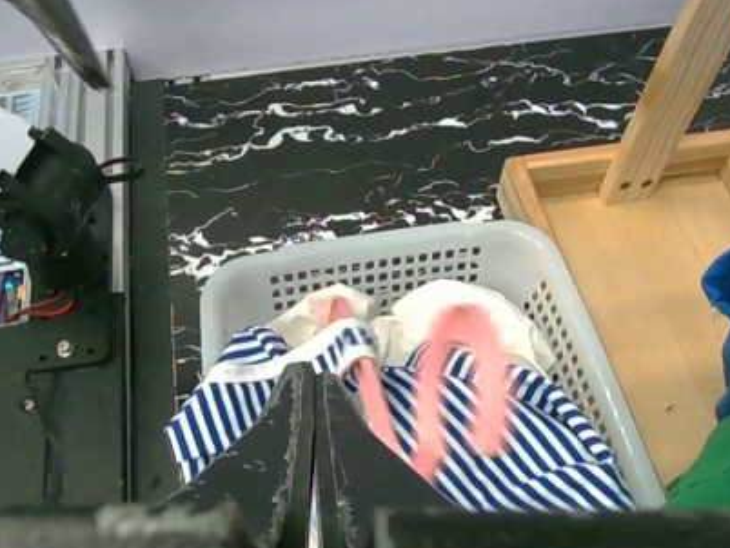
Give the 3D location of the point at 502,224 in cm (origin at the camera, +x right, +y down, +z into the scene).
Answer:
(10.3, -3.8, 54.7)

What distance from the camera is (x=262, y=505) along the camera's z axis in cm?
8.0

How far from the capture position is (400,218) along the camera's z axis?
2.237 feet

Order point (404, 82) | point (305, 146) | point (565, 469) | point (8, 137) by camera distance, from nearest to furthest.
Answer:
point (565, 469)
point (8, 137)
point (305, 146)
point (404, 82)

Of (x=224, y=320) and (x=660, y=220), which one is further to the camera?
(x=660, y=220)

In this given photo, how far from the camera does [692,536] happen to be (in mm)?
34

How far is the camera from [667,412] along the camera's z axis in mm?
571

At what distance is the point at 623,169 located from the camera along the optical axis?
0.65 meters

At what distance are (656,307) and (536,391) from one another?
0.23 m

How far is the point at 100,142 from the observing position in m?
0.72

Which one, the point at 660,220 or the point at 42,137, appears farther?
the point at 660,220

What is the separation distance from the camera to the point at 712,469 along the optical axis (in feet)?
1.23

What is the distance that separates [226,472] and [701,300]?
0.62 m

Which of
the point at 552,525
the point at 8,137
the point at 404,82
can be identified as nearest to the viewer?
the point at 552,525

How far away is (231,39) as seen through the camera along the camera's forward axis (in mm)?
830

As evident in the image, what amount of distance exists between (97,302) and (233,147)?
0.22 metres

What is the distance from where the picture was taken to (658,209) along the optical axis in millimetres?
688

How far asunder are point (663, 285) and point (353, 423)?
1.941 feet

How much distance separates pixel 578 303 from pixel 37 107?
0.60m

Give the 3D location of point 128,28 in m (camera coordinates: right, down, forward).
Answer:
(-0.268, -0.278, 0.793)

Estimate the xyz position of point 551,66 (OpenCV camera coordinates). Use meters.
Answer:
(0.207, -0.232, 0.810)

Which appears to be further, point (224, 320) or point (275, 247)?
point (275, 247)

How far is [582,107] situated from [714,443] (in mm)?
454
